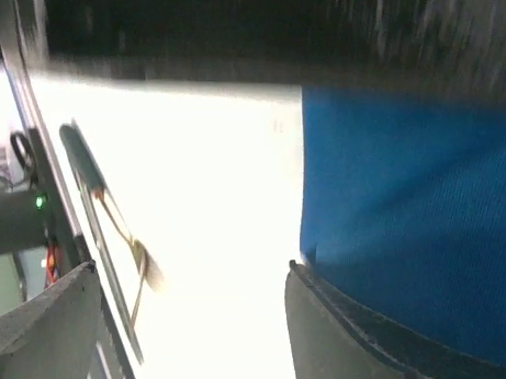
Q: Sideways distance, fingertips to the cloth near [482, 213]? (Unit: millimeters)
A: 58 to the right
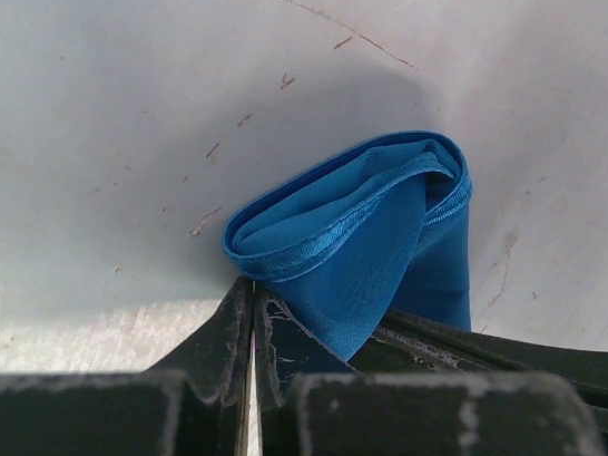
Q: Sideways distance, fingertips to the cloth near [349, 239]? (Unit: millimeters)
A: 26 to the right
